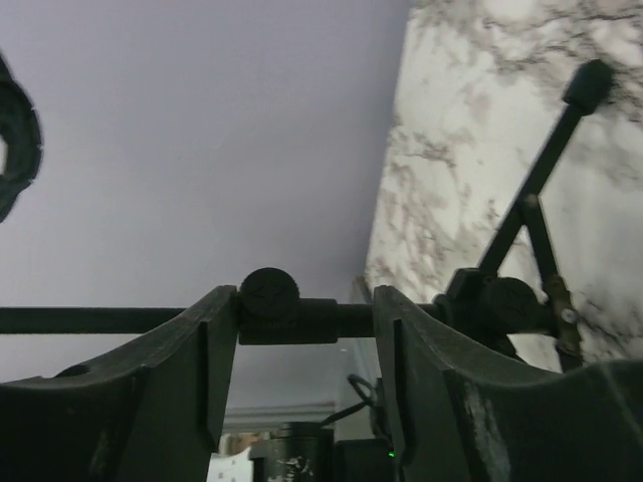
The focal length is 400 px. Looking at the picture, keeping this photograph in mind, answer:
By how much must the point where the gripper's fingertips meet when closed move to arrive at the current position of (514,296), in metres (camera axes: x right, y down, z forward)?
(0.081, 0.001, 0.005)

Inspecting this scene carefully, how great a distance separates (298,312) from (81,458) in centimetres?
9.1

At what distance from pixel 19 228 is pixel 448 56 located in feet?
1.887

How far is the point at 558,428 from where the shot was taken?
0.041 meters

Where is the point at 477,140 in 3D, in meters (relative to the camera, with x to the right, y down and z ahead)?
(0.110, -0.074, 0.280)

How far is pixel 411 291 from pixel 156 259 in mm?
382

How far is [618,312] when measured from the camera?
165mm

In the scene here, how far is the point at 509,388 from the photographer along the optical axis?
0.044m

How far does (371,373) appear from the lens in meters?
0.519

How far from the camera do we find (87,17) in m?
0.428

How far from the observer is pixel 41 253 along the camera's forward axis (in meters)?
0.552

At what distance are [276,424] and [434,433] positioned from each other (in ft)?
2.347

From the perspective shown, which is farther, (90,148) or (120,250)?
(120,250)

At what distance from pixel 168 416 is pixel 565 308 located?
5.90 inches

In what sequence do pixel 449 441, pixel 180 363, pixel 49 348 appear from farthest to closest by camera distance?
pixel 49 348 > pixel 180 363 > pixel 449 441

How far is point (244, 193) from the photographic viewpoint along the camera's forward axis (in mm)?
544

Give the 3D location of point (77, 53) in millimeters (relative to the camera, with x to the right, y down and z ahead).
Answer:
(-280, -216, 444)

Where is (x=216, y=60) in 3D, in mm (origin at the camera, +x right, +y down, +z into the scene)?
(-127, -215, 462)

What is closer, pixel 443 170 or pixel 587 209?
pixel 587 209

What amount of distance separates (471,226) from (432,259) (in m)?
0.072

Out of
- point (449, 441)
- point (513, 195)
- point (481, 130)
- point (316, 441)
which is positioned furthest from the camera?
point (316, 441)

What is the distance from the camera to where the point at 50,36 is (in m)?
0.433

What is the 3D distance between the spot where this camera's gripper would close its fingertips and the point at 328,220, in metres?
0.433

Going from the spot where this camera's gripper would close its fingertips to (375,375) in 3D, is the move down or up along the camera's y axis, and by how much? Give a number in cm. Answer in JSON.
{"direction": "down", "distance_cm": 14.9}

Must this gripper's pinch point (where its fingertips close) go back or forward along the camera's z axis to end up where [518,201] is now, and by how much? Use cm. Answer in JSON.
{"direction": "forward", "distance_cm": 2.3}

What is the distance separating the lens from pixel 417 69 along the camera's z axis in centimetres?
39.4

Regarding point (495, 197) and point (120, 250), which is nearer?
point (495, 197)
